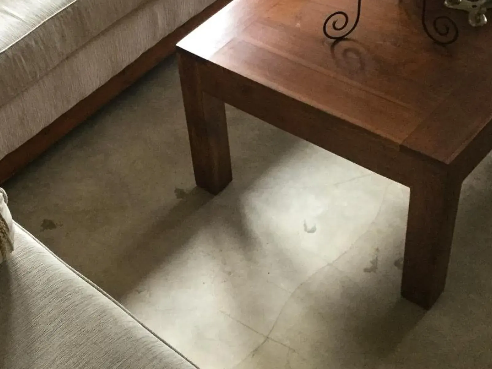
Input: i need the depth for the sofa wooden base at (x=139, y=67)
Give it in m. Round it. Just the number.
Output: 2.6
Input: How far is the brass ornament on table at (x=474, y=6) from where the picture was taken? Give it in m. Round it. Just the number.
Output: 2.1
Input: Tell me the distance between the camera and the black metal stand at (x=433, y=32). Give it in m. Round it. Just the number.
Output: 2.1
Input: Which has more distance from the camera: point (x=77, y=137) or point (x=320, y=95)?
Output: point (x=77, y=137)
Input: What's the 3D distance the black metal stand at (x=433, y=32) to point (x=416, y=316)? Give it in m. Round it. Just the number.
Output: 0.5
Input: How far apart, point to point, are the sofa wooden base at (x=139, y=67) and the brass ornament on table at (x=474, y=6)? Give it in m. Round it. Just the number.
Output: 0.7
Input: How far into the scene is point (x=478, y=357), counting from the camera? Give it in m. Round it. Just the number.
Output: 2.1
